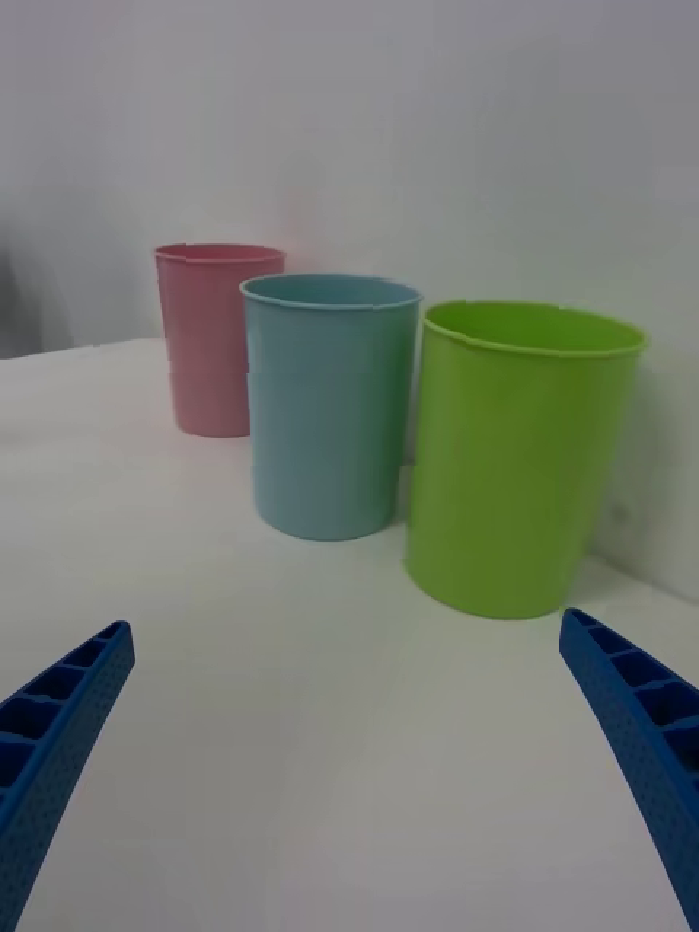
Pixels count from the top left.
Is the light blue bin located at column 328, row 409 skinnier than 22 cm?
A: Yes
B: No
A
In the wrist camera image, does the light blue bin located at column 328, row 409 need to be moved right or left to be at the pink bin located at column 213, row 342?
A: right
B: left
B
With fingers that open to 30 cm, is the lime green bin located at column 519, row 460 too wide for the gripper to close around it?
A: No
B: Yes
A
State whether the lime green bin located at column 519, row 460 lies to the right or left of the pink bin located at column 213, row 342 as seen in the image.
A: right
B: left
A
